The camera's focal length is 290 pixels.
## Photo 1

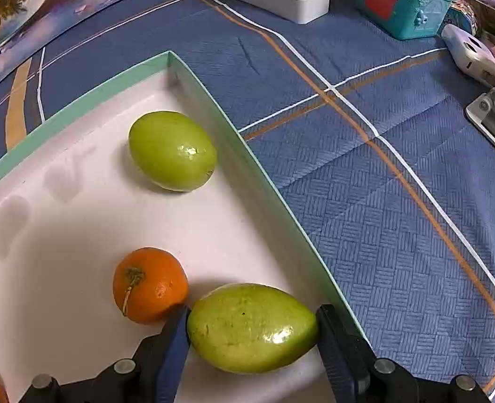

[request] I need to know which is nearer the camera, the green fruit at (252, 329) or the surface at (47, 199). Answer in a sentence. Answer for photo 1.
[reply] Pretty sure it's the green fruit at (252, 329).
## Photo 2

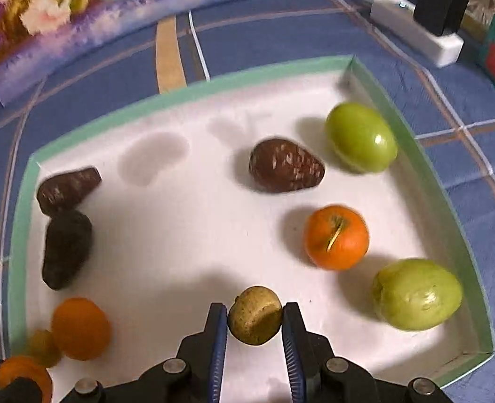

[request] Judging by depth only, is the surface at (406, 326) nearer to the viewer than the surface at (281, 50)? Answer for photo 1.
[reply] Yes
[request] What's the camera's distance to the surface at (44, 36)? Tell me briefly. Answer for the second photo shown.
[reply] 29.1 cm.
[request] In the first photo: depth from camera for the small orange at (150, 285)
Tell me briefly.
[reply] 11.1 cm from the camera.
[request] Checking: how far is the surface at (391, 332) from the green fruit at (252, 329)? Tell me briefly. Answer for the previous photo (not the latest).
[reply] Best guess: 7.9 cm.
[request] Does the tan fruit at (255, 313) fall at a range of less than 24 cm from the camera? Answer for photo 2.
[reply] Yes
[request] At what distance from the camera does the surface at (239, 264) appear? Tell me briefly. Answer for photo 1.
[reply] Maybe 14.2 cm.
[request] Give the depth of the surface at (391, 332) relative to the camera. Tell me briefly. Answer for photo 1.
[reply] About 12.2 cm.
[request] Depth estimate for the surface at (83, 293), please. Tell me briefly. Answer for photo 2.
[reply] 17.2 cm, roughly.
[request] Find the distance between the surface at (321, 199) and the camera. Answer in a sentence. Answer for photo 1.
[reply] It's about 15.5 cm away.
